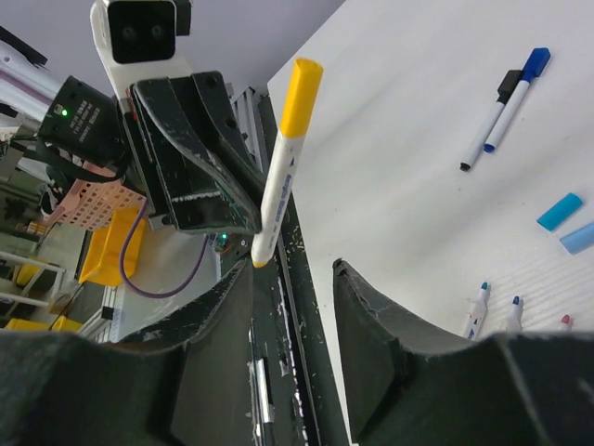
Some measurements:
How far off are the gripper fingertips from the yellow-tipped marker at (306,78)?
(a) 2.9 inches
(b) 1.0 inches
(c) 1.7 inches
(a) 2.9 inches
